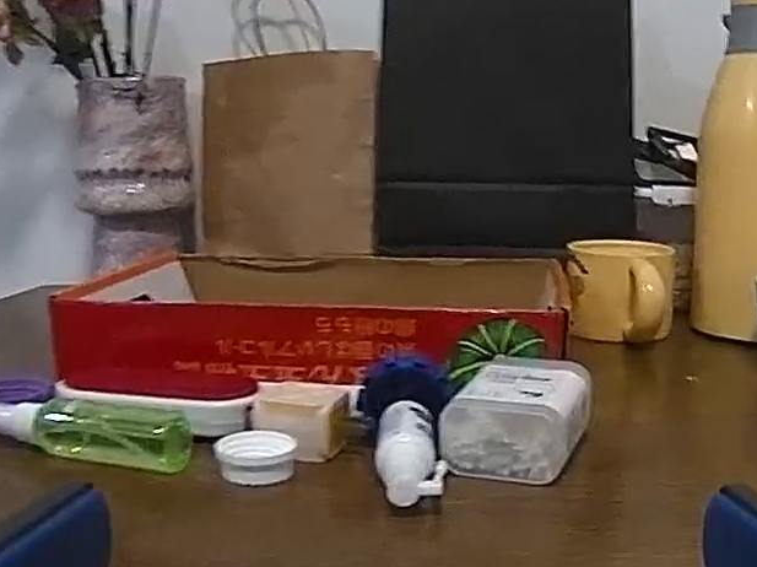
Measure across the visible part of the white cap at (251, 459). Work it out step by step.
True size ≈ 4.0 cm
Endpoints: (215, 459), (295, 459)
Size in pixels = 295 - 215 = 80 px
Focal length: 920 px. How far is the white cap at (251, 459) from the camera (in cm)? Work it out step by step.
Distance = focal length × true size / size in pixels = 920 × 4.0 / 80 = 46.0 cm
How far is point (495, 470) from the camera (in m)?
0.450
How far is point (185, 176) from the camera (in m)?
0.973
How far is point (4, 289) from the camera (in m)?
1.104
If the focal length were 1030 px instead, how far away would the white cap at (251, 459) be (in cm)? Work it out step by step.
Distance = focal length × true size / size in pixels = 1030 × 4.0 / 80 = 51.5 cm
